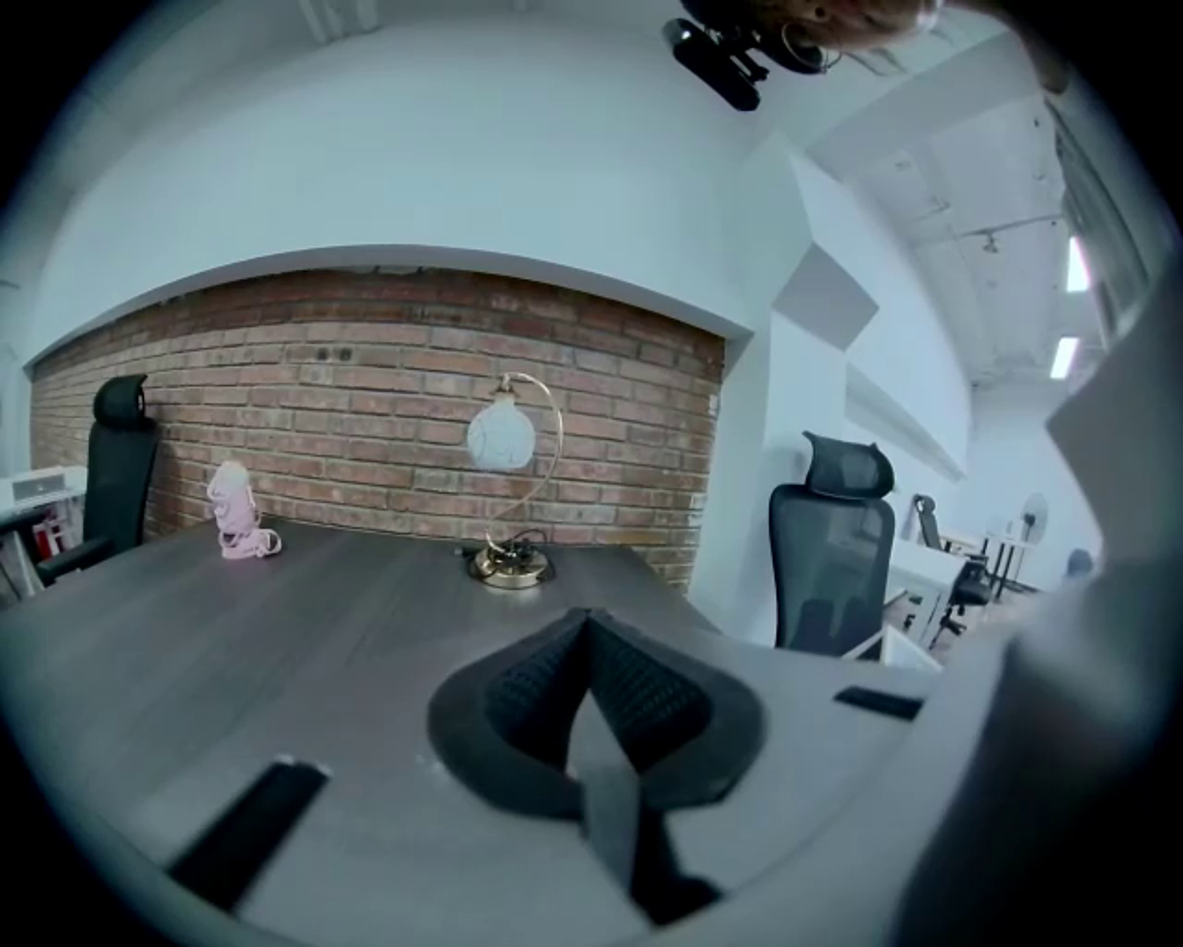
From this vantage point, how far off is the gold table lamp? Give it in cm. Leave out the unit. 48.3
